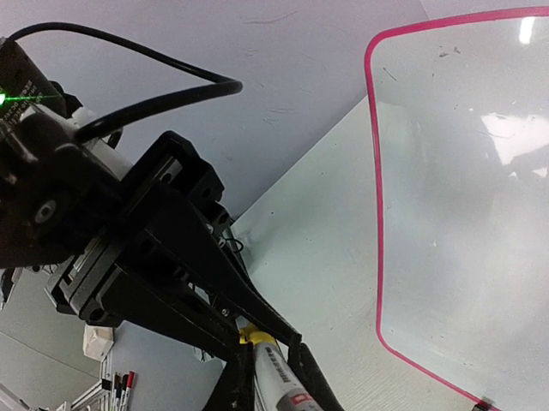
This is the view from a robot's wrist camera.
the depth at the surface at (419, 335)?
Estimated at 23.2 cm.
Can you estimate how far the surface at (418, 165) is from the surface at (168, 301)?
Around 18.2 cm.
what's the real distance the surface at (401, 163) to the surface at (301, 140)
They're about 49.4 cm apart.
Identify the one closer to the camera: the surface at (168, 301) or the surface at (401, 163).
The surface at (168, 301) sits closer.
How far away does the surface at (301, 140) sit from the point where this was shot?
68.4 cm or so.
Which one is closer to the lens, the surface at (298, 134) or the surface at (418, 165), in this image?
The surface at (418, 165), I think.
